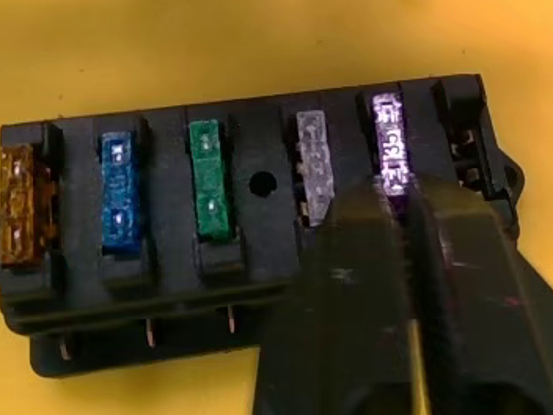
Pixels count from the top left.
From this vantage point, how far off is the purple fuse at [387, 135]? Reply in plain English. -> Approximately 11.0 cm.
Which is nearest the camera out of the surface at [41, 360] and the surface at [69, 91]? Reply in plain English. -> The surface at [41, 360] is in front.
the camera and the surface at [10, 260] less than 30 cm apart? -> yep
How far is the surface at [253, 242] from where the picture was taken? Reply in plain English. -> The camera is 10.9 cm from the surface at [253, 242].
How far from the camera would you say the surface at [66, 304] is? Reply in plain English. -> It's roughly 10.8 cm from the lens.
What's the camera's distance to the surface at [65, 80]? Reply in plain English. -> 14.1 cm, roughly.
